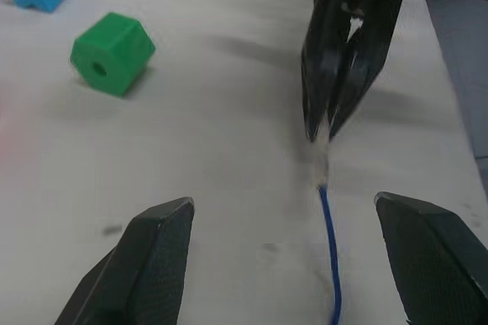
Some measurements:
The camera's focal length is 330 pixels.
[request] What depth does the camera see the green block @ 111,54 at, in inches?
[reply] About 6.0 inches
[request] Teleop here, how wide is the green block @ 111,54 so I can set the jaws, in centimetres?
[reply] About 4.0 centimetres
